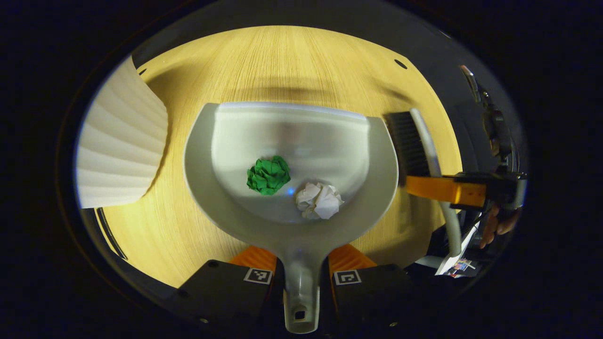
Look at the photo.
I need to know which is nearer the camera, the spot at (187, 164) or the spot at (306, 143). -> the spot at (187, 164)
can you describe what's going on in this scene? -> a light grey dustpan sits over a pale wooden table with two crumpled wads in it, one green and one whitish. a brush is held by an orange and black gripper on the right, and a ribbed white container stands on the left. another gripper with orange fingers is at the dustpan's handle at the bottom.
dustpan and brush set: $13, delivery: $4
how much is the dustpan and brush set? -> $13
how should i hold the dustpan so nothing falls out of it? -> keep it level by the handle
Which has more distance from the camera: the pale wooden tabletop at pixel (292, 61) or the spot at (202, 261)? -> the pale wooden tabletop at pixel (292, 61)
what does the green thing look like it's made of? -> crumpled paper, by the look of it
